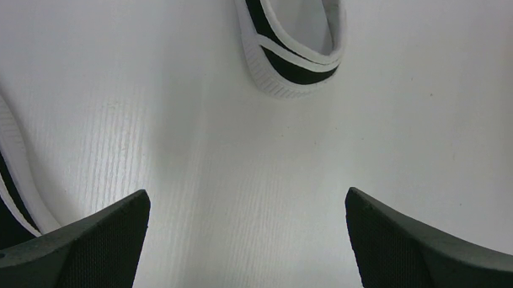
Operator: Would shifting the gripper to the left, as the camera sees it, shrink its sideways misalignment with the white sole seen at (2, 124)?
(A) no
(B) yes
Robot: (B) yes
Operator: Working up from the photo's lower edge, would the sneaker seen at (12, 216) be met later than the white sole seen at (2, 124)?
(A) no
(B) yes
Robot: (A) no
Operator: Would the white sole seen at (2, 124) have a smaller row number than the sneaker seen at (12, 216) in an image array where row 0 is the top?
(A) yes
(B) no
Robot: (A) yes
